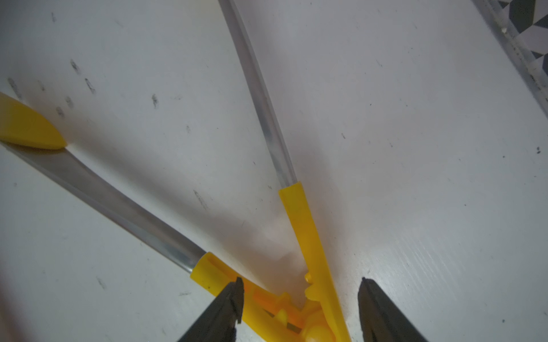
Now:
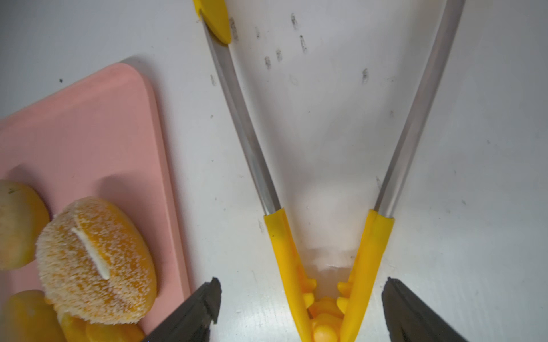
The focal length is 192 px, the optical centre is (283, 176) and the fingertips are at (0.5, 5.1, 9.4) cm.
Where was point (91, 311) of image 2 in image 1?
out of view
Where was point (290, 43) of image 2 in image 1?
[78, 88]
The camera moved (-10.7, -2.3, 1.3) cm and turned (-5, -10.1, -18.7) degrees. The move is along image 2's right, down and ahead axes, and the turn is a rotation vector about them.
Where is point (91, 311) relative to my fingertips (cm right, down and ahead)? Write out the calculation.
Match in image 1: out of view, so can't triangulate
Depth ≈ 14.1 cm
Right of the camera ≈ -14.3 cm
Down from the camera ≈ 9.2 cm
Offset = (right, down, depth) - fingertips = (-14.3, 9.2, 14.1) - (0.5, 5.1, 9.4) = (-14.8, 4.1, 4.7) cm
Between the fingers? no
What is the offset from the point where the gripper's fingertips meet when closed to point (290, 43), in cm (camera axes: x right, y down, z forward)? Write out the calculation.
Match in image 1: (78, 88)
Lens distortion: small
Corrected for the turn = (78, 88) rotated by (5, 10.1, 18.7) degrees = (166, 29)
Disparity in x = 166 - 290 = -124 px
Pixels from centre = 166 - 283 = -117 px
Depth = (focal length × move right - pixels from centre × move ahead) / disparity = (192 × (-10.7) - (-117) × 1.3) / (-124) = (-2054.4 - (-152.1)) / (-124) = -1902.3 / (-124) = 15.3 cm
Right of the camera ≈ 0.5 cm
Down from the camera ≈ -10.0 cm
Offset = (right, down, depth) - fingertips = (0.5, -10.0, 15.3) - (0.5, 5.1, 9.4) = (0.0, -15.1, 5.9) cm
Between the fingers? no
